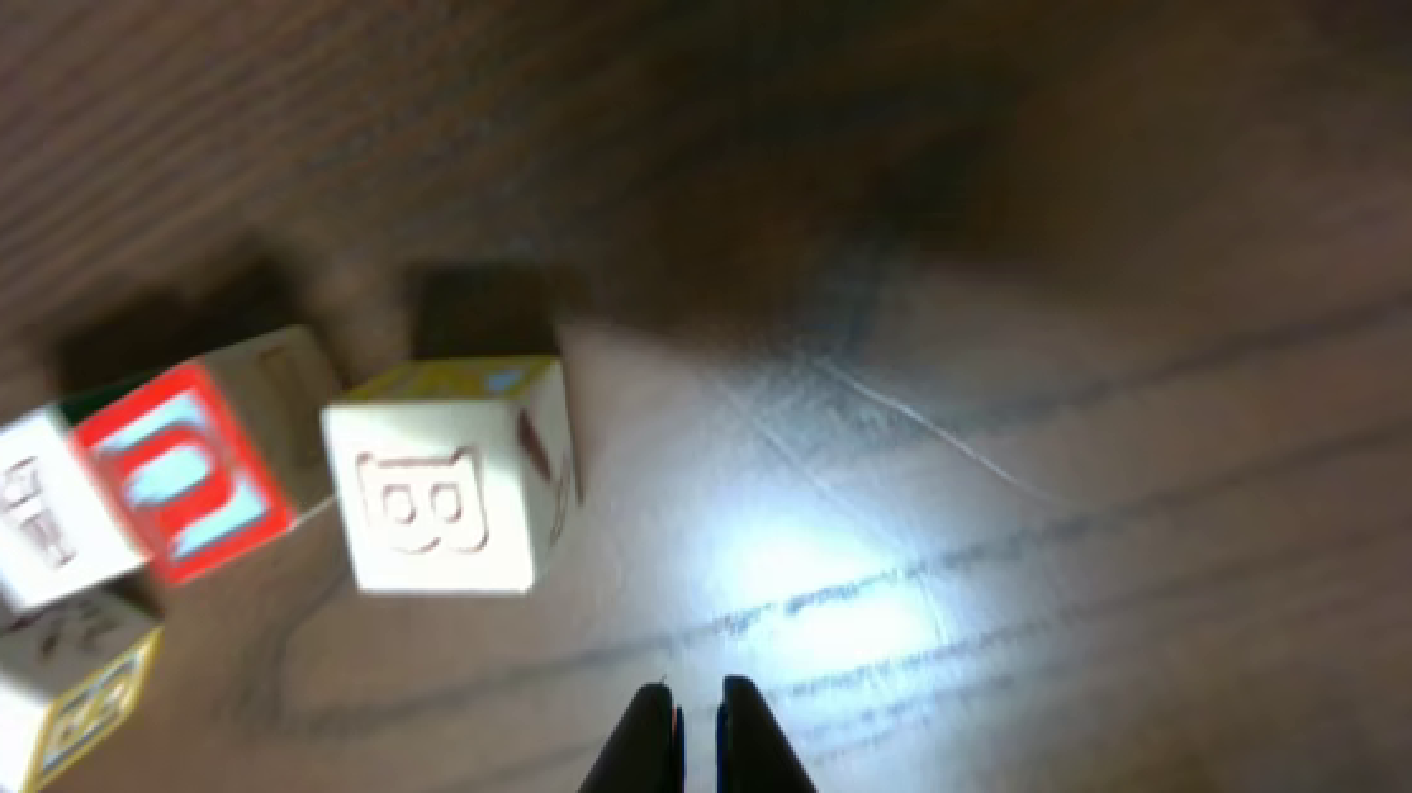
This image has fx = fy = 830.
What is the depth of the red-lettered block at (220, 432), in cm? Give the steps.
Physical size: about 2.9 cm
Opposite edges: (181, 365), (280, 533)
Apparent size = sqrt((280 - 181)^2 + (533 - 365)^2) = 195 px
Distance from the camera = focal length * physical size / apparent size = 830 * 2.9 / 195 = 12.3 cm
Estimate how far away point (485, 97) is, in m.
0.132
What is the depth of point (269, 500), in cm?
12.7
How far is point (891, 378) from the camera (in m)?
0.137
